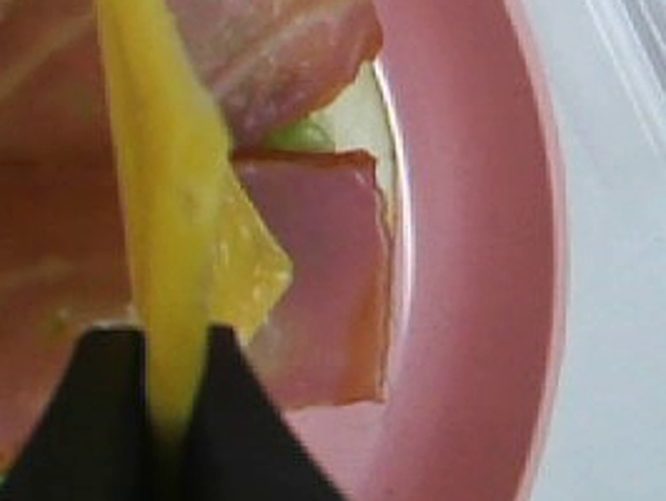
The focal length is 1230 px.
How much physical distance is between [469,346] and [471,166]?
3.4 centimetres

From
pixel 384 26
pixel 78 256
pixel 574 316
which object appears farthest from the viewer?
pixel 574 316

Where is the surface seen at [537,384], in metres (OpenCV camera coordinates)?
(0.036, 0.023, 0.235)

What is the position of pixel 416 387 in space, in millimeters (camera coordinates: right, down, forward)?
(15, 25, 244)

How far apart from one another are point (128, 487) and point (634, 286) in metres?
0.217

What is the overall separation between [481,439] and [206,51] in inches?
3.72

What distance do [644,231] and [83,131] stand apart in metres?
0.155

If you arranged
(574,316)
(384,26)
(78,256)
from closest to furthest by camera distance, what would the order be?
(78,256) < (384,26) < (574,316)

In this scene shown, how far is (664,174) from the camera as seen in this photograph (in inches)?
11.52

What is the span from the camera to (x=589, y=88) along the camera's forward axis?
27.8cm

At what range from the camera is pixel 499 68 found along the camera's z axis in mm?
224

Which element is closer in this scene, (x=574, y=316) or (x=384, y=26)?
(x=384, y=26)

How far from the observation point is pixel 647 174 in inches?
11.41

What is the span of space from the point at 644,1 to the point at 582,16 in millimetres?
15

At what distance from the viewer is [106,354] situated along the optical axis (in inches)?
4.33

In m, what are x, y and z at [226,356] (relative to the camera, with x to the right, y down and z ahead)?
(-0.009, 0.009, 0.111)

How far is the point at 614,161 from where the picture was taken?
0.933 ft

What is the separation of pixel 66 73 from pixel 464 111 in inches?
3.31

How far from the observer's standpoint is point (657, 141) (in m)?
0.290

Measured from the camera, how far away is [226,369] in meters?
0.108

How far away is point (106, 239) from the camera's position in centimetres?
17.9
